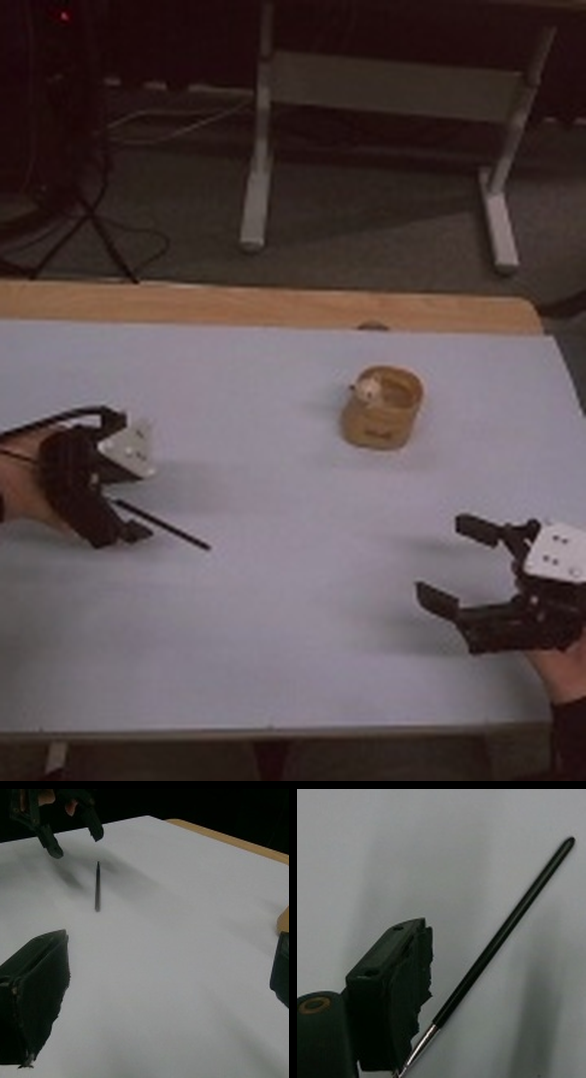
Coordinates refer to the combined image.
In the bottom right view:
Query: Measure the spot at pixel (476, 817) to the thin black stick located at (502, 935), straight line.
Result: 66 mm
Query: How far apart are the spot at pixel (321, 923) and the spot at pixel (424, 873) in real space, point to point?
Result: 64 mm
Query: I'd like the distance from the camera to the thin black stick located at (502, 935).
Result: 156 mm
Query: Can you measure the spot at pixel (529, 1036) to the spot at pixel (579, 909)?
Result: 66 mm
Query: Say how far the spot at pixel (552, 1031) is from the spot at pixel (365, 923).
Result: 111 mm
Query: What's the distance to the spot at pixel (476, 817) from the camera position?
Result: 172 mm
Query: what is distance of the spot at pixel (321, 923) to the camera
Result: 188 mm
